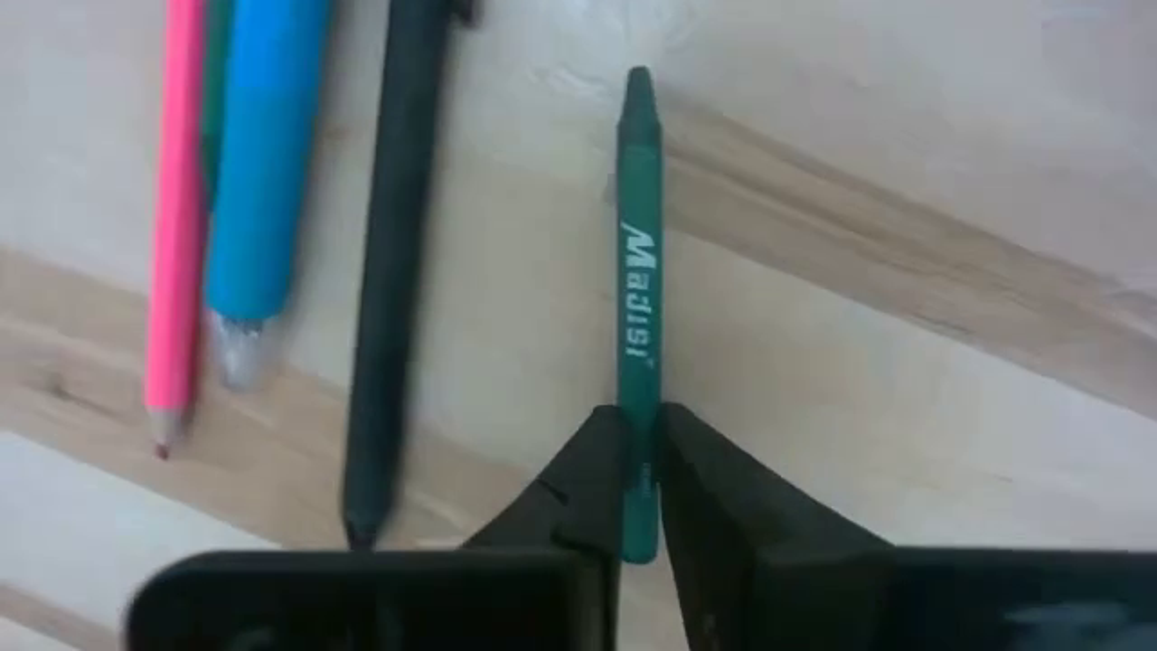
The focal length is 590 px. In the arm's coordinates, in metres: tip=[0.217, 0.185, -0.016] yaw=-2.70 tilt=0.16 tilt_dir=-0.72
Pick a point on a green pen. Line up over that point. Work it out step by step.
Green pen: at (635, 272)
Going straight down, the gripper lands at: (636, 429)
Gap right in the image: about -0.001 m
Gap up in the image: about 0.030 m
Image right, in the arm's axes = (cos(yaw), sin(yaw)) = (cos(-2.70), sin(-2.70)) = (-0.904, -0.427)
Image up, in the arm's axes = (-sin(yaw), cos(yaw)) = (0.427, -0.904)
Move = gap right * image right + gap up * image up = -0.001 * (-0.904, -0.427) + 0.030 * (0.427, -0.904) = (0.014, -0.027) m
Target = tip + move = (0.217, 0.185) + (0.014, -0.027) = (0.231, 0.158) m
Length of the move = sqrt(0.014^2 + (-0.027)^2) = 0.030 m
Lined up before the move (within 0.02 m)? 0.030 >= 0.02, so no
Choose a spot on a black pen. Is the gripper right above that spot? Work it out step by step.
Black pen: at (402, 235)
Going straight down, the gripper lands at: (636, 429)
Gap right in the image: about -0.042 m
Gap up in the image: about 0.035 m
Image right, in the arm's axes = (cos(yaw), sin(yaw)) = (cos(-2.70), sin(-2.70)) = (-0.904, -0.427)
Image up, in the arm's axes = (-sin(yaw), cos(yaw)) = (0.427, -0.904)
Move = gap right * image right + gap up * image up = -0.042 * (-0.904, -0.427) + 0.035 * (0.427, -0.904) = (0.053, -0.014) m
Target = tip + move = (0.217, 0.185) + (0.053, -0.014) = (0.270, 0.171) m
Length of the move = sqrt(0.053^2 + (-0.014)^2) = 0.055 m
Lined up (within 0.02 m)? 0.055 >= 0.02, so no
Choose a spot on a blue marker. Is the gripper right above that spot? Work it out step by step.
Blue marker: at (263, 163)
Going straight down, the gripper lands at: (636, 429)
Gap right in the image: about -0.064 m
Gap up in the image: about 0.048 m
Image right, in the arm's axes = (cos(yaw), sin(yaw)) = (cos(-2.70), sin(-2.70)) = (-0.904, -0.427)
Image up, in the arm's axes = (-sin(yaw), cos(yaw)) = (0.427, -0.904)
Move = gap right * image right + gap up * image up = -0.064 * (-0.904, -0.427) + 0.048 * (0.427, -0.904) = (0.078, -0.016) m
Target = tip + move = (0.217, 0.185) + (0.078, -0.016) = (0.295, 0.169) m
Length of the move = sqrt(0.078^2 + (-0.016)^2) = 0.080 m
Lined up (within 0.02 m)? 0.080 >= 0.02, so no
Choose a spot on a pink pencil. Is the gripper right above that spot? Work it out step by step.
Pink pencil: at (176, 216)
Going straight down, the gripper lands at: (636, 429)
Gap right in the image: about -0.082 m
Gap up in the image: about 0.039 m
Image right, in the arm's axes = (cos(yaw), sin(yaw)) = (cos(-2.70), sin(-2.70)) = (-0.904, -0.427)
Image up, in the arm's axes = (-sin(yaw), cos(yaw)) = (0.427, -0.904)
Move = gap right * image right + gap up * image up = -0.082 * (-0.904, -0.427) + 0.039 * (0.427, -0.904) = (0.091, 0.000) m
Target = tip + move = (0.217, 0.185) + (0.091, 0.000) = (0.308, 0.185) m
Length of the move = sqrt(0.091^2 + 0.000^2) = 0.091 m
Lined up (within 0.02 m)? 0.091 >= 0.02, so no
